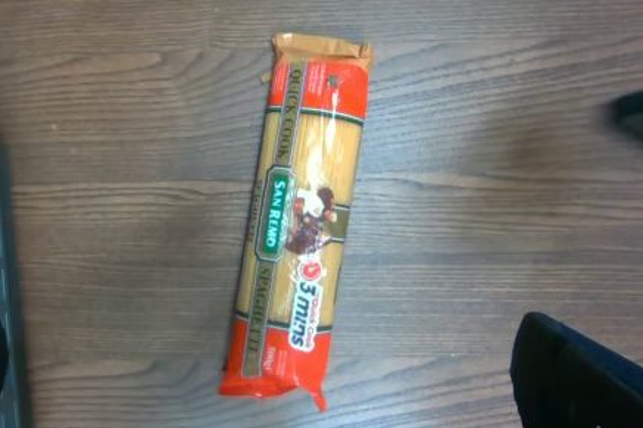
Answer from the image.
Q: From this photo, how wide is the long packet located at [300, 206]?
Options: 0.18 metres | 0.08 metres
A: 0.08 metres
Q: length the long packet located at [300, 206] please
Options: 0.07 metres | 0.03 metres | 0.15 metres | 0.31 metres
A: 0.31 metres
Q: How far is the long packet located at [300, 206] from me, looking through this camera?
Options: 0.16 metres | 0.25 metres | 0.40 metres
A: 0.40 metres
